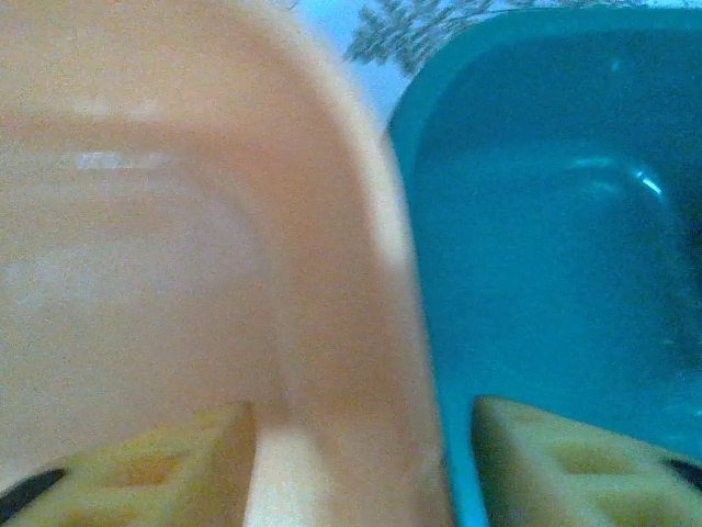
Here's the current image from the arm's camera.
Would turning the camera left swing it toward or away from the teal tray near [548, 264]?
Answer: Away from.
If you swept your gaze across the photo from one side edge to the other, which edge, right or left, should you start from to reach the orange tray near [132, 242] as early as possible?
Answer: Left.
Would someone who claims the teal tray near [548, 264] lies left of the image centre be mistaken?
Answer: Yes.
